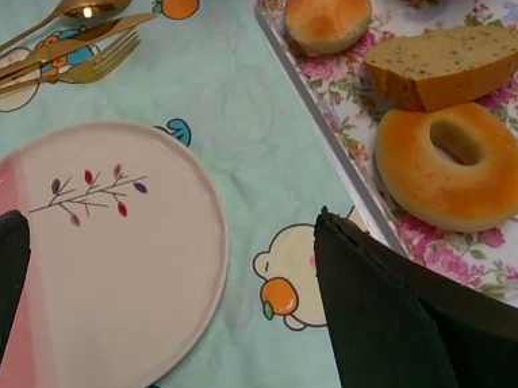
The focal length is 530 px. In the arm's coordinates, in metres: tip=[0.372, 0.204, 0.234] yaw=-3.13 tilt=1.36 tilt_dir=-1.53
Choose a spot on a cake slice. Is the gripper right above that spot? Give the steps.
Cake slice: at (448, 64)
Where the gripper would land: (236, 343)
Offset right in the picture ≈ 0.145 m
Offset up in the picture ≈ 0.156 m
Picture right, in the arm's axes = (cos(yaw), sin(yaw)) = (cos(-3.13), sin(-3.13)) = (-1.000, -0.012)
Picture up, in the arm's axes = (-sin(yaw), cos(yaw)) = (0.012, -1.000)
Move = offset right × picture right + offset up × picture up = 0.145 × (-1.000, -0.012) + 0.156 × (0.012, -1.000) = (-0.143, -0.158) m
New position = tip + move = (0.372, 0.204) + (-0.143, -0.158) = (0.229, 0.046) m
Length of the move = √((-0.143)² + (-0.158)²) = 0.213 m
Lined up (within 0.02 m)? 0.213 ≥ 0.02, so no
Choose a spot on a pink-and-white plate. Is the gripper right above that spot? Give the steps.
Pink-and-white plate: at (106, 260)
Where the gripper would land: (236, 343)
Offset right in the picture ≈ -0.090 m
Offset up in the picture ≈ 0.057 m
Picture right, in the arm's axes = (cos(yaw), sin(yaw)) = (cos(-3.13), sin(-3.13)) = (-1.000, -0.012)
Picture up, in the arm's axes = (-sin(yaw), cos(yaw)) = (0.012, -1.000)
Move = offset right × picture right + offset up × picture up = -0.090 × (-1.000, -0.012) + 0.057 × (0.012, -1.000) = (0.091, -0.056) m
New position = tip + move = (0.372, 0.204) + (0.091, -0.056) = (0.463, 0.148) m
Length of the move = √(0.091² + (-0.056)²) = 0.107 m
Lined up (within 0.02 m)? 0.107 ≥ 0.02, so no
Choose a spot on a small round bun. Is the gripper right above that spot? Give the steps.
Small round bun: at (326, 12)
Where the gripper would land: (236, 343)
Offset right in the picture ≈ 0.078 m
Offset up in the picture ≈ 0.224 m
Picture right, in the arm's axes = (cos(yaw), sin(yaw)) = (cos(-3.13), sin(-3.13)) = (-1.000, -0.012)
Picture up, in the arm's axes = (-sin(yaw), cos(yaw)) = (0.012, -1.000)
Move = offset right × picture right + offset up × picture up = 0.078 × (-1.000, -0.012) + 0.224 × (0.012, -1.000) = (-0.075, -0.225) m
New position = tip + move = (0.372, 0.204) + (-0.075, -0.225) = (0.297, -0.021) m
Length of the move = √((-0.075)² + (-0.225)²) = 0.237 m
Lined up (within 0.02 m)? 0.237 ≥ 0.02, so no
